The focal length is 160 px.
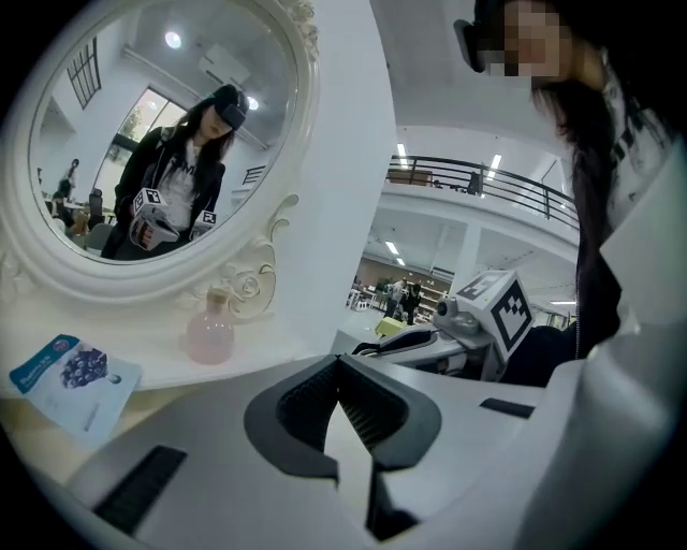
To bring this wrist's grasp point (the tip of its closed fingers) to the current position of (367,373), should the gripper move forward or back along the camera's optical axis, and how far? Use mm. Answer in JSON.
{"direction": "back", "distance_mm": 34}

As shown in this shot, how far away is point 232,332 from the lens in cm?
22.8

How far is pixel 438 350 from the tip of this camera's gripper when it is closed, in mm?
87

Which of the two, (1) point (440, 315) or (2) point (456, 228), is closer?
(1) point (440, 315)

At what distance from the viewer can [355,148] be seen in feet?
1.66

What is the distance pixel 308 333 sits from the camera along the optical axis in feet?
2.03

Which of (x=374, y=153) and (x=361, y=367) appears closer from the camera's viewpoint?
(x=361, y=367)

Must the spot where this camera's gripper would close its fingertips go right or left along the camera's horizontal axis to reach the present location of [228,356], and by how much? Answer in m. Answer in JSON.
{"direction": "left", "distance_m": 0.188}

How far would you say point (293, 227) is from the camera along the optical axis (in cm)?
38.0

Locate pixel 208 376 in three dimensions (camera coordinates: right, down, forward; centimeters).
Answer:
(-18.3, 14.1, 16.3)

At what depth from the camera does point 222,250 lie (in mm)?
243

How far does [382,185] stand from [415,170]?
2.71 m

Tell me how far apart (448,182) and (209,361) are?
3857 mm

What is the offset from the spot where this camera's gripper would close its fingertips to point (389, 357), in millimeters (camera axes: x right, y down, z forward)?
(39, 29, 37)

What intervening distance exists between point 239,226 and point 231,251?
1.96 inches

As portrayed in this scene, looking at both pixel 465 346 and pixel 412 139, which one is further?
pixel 412 139

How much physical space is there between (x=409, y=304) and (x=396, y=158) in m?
3.20

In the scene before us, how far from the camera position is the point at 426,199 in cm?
244.4

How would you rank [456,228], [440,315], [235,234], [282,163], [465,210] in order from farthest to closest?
[456,228], [465,210], [282,163], [235,234], [440,315]

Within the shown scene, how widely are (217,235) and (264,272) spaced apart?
130mm

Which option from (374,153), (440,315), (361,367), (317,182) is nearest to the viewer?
(361,367)

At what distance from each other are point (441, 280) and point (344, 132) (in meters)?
5.14

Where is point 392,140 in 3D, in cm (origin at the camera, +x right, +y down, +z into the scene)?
(32.3, -85.3, 82.8)

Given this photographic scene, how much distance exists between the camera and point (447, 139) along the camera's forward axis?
332.2 cm

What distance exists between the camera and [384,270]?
5202 millimetres

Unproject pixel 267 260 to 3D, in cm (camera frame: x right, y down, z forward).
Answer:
(-16.4, -3.1, 34.3)

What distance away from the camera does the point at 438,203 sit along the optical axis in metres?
2.35
